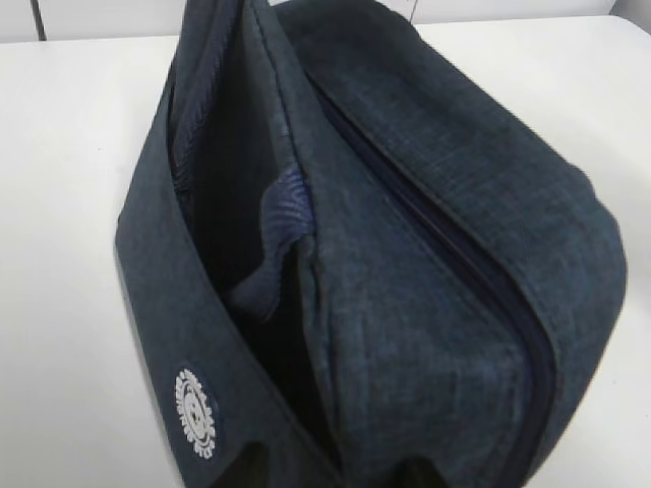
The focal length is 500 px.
> Is the surface at <483, 72> nearer the camera than the surface at <539, 32>, or is it the reverse?
A: the surface at <539, 32> B: the surface at <483, 72>
B
> How far is it from the surface at <606, 395> over to the surface at <539, 32>?
A: 0.52 m B: 0.33 m C: 0.21 m D: 0.82 m
A
> Give me the range from the camera to the surface at <569, 448>.
A: 0.25 m B: 0.37 m
A
> I'd like to know how much farther the surface at <606, 395> is than the surface at <102, 417> from where the camera is.
A: 0.05 m B: 0.03 m
A
> Along the optical axis, what's the offset from the surface at <66, 200> to the surface at <468, 50>?
A: 0.03 m B: 0.06 m C: 0.25 m D: 0.12 m
C
> need distance the surface at <102, 417> to the surface at <468, 50>
A: 1.54 m B: 0.89 m C: 0.51 m D: 0.30 m
C
